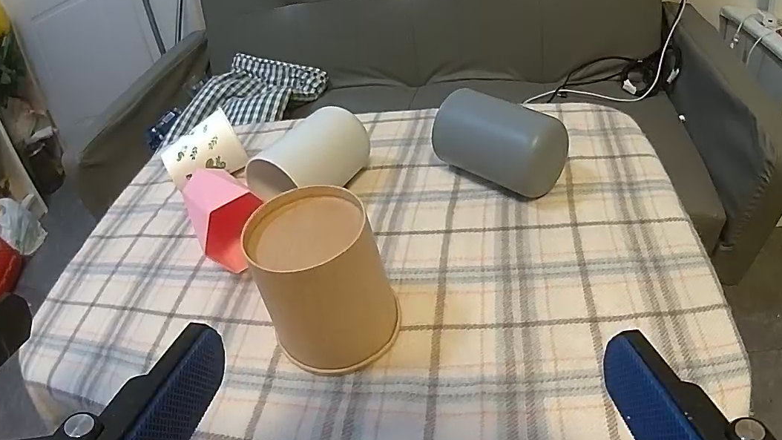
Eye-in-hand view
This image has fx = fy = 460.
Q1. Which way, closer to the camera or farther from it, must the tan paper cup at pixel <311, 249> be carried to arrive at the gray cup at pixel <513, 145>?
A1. farther

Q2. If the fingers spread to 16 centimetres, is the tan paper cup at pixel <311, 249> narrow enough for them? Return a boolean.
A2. True

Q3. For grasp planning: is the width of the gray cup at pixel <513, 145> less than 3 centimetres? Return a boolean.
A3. False

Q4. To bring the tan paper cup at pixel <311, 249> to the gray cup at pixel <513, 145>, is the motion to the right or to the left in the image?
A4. right

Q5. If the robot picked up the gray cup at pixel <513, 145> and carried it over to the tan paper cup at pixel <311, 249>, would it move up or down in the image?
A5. down

